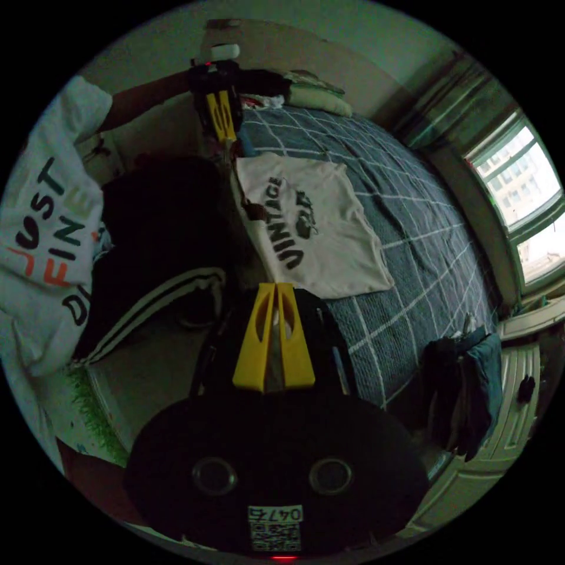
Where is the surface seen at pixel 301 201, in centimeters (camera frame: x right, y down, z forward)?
(5.1, -21.2, 37.9)

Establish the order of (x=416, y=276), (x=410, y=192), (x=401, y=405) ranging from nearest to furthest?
(x=401, y=405) → (x=416, y=276) → (x=410, y=192)

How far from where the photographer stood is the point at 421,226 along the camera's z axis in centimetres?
57.7

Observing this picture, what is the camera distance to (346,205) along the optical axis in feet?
1.405

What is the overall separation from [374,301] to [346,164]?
0.520m

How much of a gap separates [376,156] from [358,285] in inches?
32.06

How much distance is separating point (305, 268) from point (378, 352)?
0.278m

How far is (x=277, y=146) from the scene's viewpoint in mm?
424

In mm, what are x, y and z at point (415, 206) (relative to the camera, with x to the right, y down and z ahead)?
(669, -404, 611)

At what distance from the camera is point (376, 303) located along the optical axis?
0.386 m

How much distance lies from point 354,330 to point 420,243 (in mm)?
535

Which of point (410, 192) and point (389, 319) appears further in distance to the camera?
point (410, 192)

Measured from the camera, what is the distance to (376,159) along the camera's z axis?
24.36 inches

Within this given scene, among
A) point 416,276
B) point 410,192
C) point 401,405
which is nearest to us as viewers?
point 401,405

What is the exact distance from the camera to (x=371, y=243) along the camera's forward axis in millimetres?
419

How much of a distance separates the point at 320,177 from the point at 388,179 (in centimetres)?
45.6

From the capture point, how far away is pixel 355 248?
0.392 metres

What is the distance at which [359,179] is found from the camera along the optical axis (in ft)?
1.653

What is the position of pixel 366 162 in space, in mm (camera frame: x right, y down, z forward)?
(387, -564, 566)

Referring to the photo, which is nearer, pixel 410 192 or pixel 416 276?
pixel 416 276

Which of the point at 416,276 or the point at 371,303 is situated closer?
the point at 371,303

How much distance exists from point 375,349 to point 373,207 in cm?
45.4

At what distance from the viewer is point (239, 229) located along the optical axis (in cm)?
35.1
